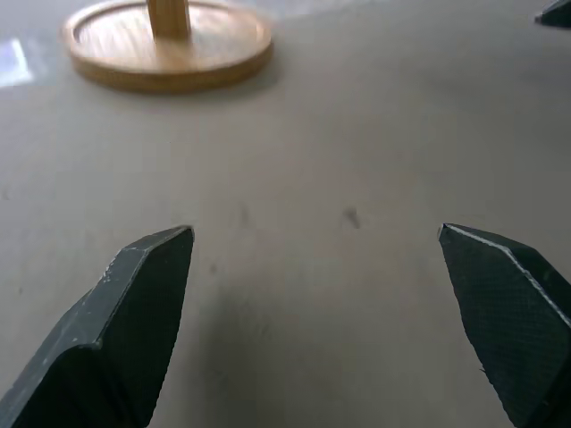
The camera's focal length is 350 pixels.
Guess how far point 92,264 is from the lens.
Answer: 11.7cm
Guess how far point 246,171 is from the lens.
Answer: 15.3cm
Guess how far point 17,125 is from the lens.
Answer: 16.8cm
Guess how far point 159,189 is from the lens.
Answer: 14.3cm
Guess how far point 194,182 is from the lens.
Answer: 14.6cm
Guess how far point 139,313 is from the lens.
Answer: 6.8cm
